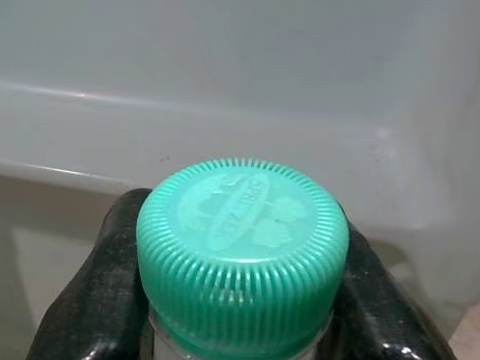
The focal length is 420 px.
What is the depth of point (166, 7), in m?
0.19
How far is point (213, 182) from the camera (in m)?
0.07
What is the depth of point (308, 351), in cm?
6.9
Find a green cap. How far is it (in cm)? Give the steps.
Pixel: (243, 239)
Edges: (139, 263), (343, 263)
Apparent size = 343 - 139 = 204 px
Physical size: about 3.1 cm
Distance = focal length * physical size / apparent size = 420 * 3.1 / 204 = 6.4 cm
